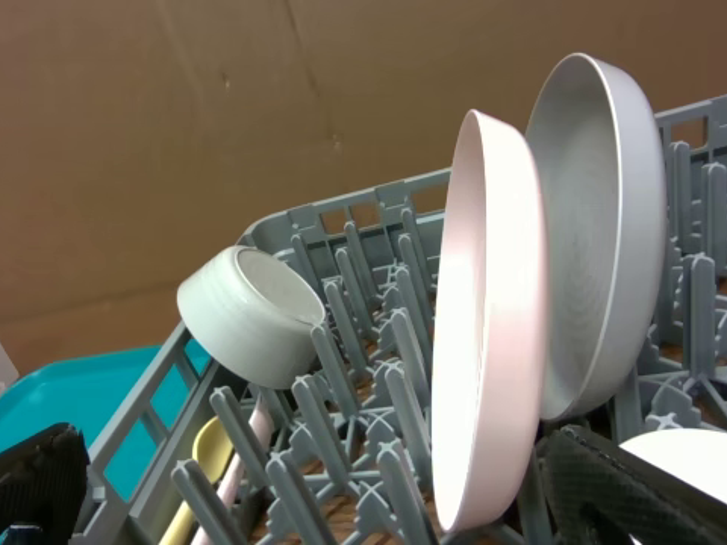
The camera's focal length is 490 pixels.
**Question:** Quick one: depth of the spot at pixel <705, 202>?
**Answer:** roughly 14.8 in

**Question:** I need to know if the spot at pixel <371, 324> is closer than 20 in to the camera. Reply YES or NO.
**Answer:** YES

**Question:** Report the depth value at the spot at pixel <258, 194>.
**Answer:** roughly 24.9 in

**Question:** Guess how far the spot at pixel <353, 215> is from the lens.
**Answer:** roughly 19.6 in

